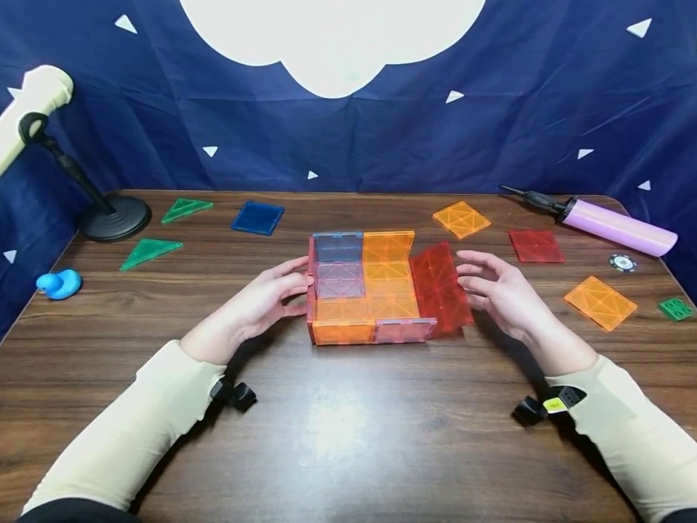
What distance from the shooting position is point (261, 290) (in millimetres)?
398

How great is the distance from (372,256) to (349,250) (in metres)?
0.045

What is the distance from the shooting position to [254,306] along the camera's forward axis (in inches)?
15.33

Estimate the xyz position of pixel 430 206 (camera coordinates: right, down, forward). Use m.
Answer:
(0.157, -0.115, 0.645)

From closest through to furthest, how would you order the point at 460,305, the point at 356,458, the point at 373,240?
the point at 356,458 → the point at 460,305 → the point at 373,240

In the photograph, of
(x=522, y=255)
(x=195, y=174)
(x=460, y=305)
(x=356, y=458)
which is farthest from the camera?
(x=195, y=174)

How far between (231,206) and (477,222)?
460 mm

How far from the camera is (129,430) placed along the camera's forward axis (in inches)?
13.21

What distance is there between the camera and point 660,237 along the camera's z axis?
549 mm

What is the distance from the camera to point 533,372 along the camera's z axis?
448 millimetres

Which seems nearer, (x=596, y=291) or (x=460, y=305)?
(x=460, y=305)

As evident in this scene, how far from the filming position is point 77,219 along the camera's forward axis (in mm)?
600

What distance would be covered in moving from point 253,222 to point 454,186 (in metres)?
0.387

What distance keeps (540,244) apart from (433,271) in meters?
0.221

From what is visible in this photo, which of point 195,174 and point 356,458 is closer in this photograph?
point 356,458

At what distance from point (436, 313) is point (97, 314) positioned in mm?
494

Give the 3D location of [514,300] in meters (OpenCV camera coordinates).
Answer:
(0.193, 0.050, 0.395)

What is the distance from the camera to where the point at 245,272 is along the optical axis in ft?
1.815

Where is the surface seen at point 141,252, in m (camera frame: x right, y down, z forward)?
(-0.347, -0.018, 0.573)

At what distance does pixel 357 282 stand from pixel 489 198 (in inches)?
13.53

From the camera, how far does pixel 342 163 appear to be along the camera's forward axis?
0.610m

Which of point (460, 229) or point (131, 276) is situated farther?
point (460, 229)

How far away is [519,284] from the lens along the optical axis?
0.409 m
